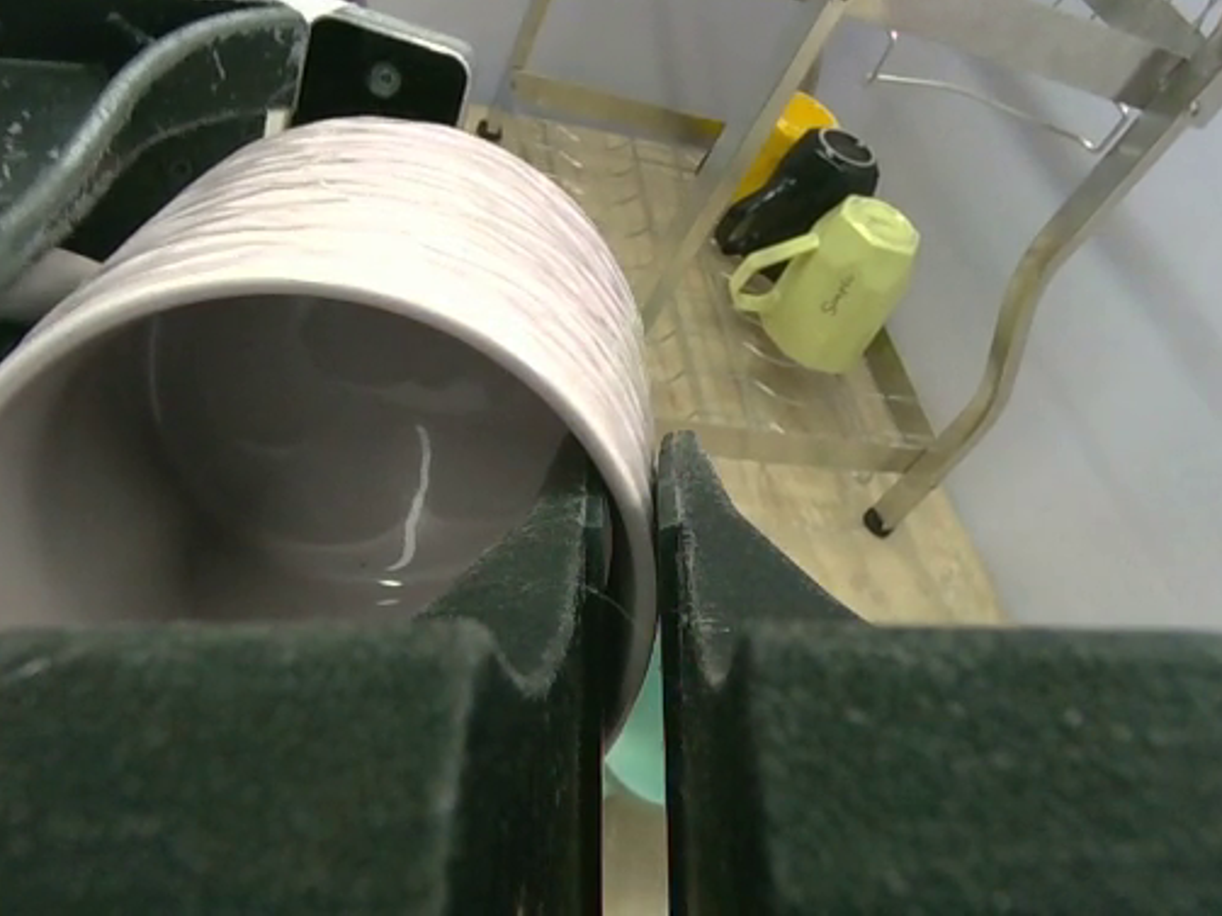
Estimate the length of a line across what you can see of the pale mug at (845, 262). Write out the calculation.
Physical size ≈ 12.5 cm
Opposite edges: (773, 338), (896, 210)
Size in pixels = √((896 − 773)² + (338 − 210)²) = 178 px
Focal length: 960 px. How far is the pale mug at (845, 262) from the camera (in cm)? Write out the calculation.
Distance = focal length × physical size / size in pixels = 960 × 12.5 / 178 = 67.4 cm
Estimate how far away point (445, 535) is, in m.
0.180
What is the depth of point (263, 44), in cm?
19.3
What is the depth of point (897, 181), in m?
0.832
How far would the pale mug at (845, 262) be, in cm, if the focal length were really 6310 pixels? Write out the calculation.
Distance = focal length × physical size / size in pixels = 6310 × 12.5 / 178 = 443.1 cm
